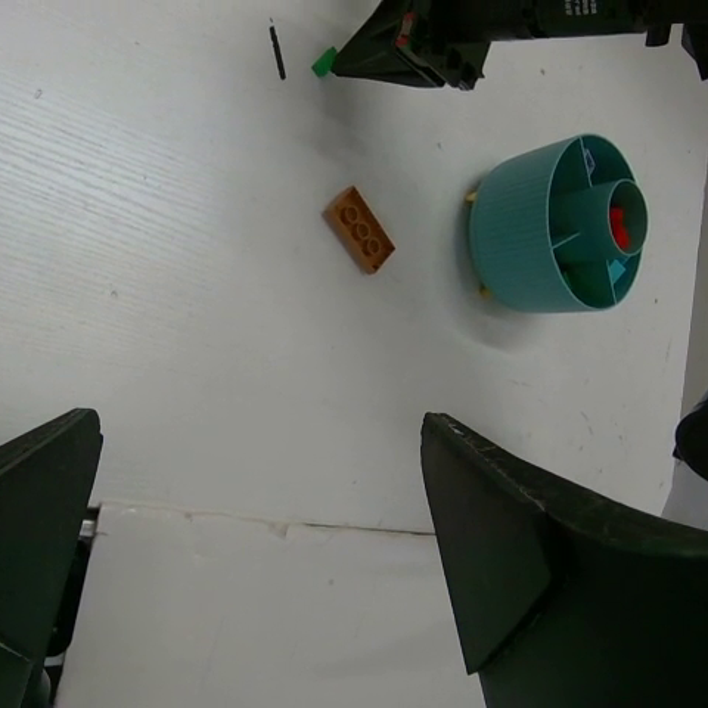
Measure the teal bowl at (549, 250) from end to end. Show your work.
Actual size ≈ 14.5 cm
Edge pixels: (469, 224), (648, 224)
Size in the image = 648 - 469 = 179 px
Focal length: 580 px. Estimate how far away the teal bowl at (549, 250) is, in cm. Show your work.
Distance from the camera = focal length · actual size / size in the image = 580 · 14.5 / 179 = 47.0 cm
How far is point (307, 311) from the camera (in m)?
0.44
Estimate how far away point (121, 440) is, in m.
0.37
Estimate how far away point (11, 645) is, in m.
0.10
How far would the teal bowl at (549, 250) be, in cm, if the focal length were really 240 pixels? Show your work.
Distance from the camera = focal length · actual size / size in the image = 240 · 14.5 / 179 = 19.4 cm
